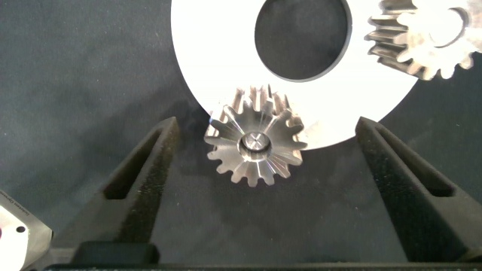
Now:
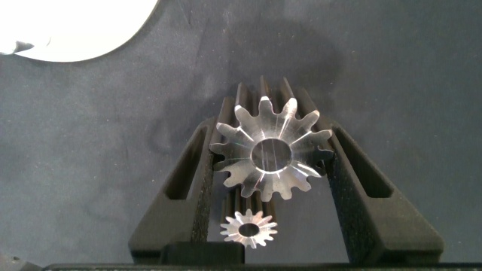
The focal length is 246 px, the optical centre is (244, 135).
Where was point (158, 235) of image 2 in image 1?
on the gripper
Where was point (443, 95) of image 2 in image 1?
out of view
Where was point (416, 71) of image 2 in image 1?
out of view
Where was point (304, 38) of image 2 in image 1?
[456, 173]
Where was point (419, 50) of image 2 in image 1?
out of view
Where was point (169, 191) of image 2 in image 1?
on the gripper
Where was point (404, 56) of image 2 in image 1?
out of view
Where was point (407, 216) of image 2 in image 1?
on the gripper
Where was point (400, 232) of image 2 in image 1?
on the gripper
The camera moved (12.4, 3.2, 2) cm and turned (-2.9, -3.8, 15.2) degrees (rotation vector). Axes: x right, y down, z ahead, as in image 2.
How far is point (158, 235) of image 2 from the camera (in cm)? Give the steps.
Same point in image 1: it moves with the camera, so can't triangulate
Depth by eye ≈ 6.6 cm
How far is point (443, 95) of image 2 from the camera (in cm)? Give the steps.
Same point in image 1: out of view, so can't triangulate
Depth by eye ≈ 15.4 cm
